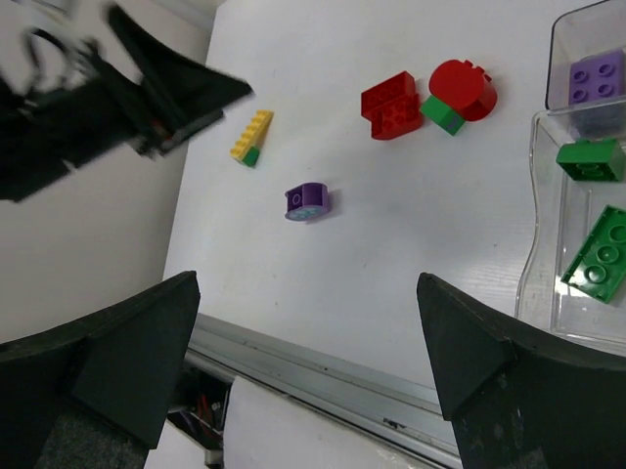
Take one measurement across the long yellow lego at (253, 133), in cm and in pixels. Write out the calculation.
Physical span ≈ 9.8 cm
Edge pixels: (237, 159), (270, 110)
Apparent span = √((270 − 237)² + (159 − 110)²) = 59 px
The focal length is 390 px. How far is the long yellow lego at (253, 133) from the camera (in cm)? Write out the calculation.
Depth = focal length × physical span / apparent span = 390 × 9.8 / 59 = 64.8 cm
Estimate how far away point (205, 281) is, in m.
0.681
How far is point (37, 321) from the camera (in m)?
0.725
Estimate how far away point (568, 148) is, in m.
0.266
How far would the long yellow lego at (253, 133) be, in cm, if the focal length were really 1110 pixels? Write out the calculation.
Depth = focal length × physical span / apparent span = 1110 × 9.8 / 59 = 184.4 cm
